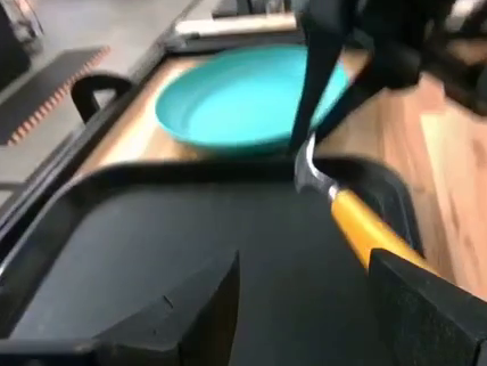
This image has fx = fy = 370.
Q: how far to strafe and how far to raise or lower to aim at the handle near 368,233
Reply in plain English.
A: Roughly 22 millimeters right and 2 millimeters up.
Q: How much more must the gripper move forward for its fingers to be level with the handle near 368,233? Reply in plain English.
A: The handle near 368,233: 19 millimeters.
